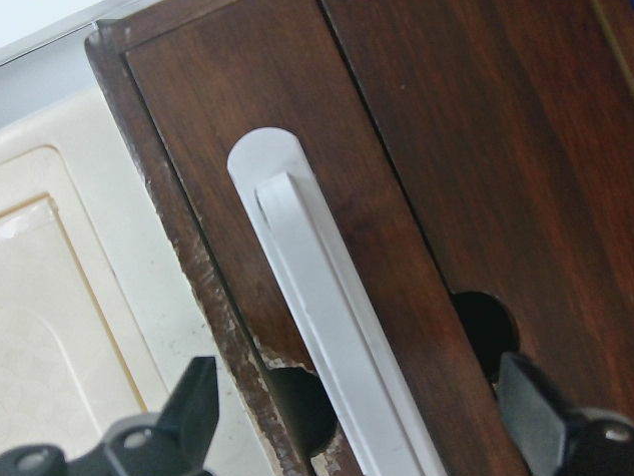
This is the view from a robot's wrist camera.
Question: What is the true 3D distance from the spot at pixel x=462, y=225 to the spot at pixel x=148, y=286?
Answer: 126 mm

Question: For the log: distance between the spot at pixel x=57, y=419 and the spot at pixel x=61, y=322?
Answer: 41 mm

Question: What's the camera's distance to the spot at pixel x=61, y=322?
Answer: 192 mm

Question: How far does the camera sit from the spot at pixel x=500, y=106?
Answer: 181 mm

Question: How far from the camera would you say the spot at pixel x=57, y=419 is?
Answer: 195 mm

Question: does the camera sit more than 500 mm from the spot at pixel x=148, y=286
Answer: no

